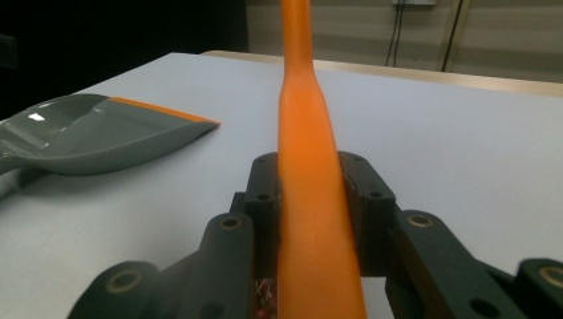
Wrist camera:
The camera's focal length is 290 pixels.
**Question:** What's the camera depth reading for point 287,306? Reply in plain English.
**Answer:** Maybe 71 mm.

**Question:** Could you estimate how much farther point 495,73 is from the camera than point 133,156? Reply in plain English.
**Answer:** Something like 961 mm.

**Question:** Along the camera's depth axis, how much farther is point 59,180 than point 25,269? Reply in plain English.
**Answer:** The gap is 70 mm.

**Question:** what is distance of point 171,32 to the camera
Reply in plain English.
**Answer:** Looks like 937 mm.

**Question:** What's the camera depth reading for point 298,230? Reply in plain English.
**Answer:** That's 81 mm.

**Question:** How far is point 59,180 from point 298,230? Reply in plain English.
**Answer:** The distance is about 252 mm.

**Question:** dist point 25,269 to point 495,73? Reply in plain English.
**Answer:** Close to 1532 mm.

